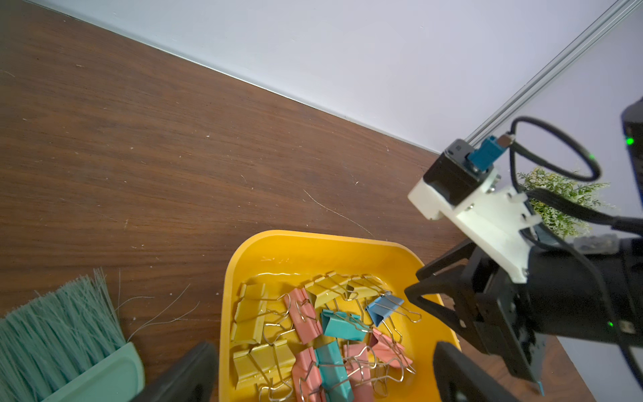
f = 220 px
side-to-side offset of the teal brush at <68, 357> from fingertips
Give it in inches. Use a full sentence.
The left/right gap between the gripper fingers and the teal brush at <68, 357> measures 7.2in left.

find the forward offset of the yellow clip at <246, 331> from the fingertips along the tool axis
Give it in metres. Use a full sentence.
Looking down the gripper's axis, the fingertips are behind the yellow clip at <246, 331> by 0.082m.

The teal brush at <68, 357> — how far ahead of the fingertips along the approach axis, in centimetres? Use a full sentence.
Measured along the approach axis, the fingertips are short of the teal brush at <68, 357> by 3.9cm.

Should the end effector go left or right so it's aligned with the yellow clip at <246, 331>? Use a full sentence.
For alignment with the yellow clip at <246, 331>, the direction of travel is left.

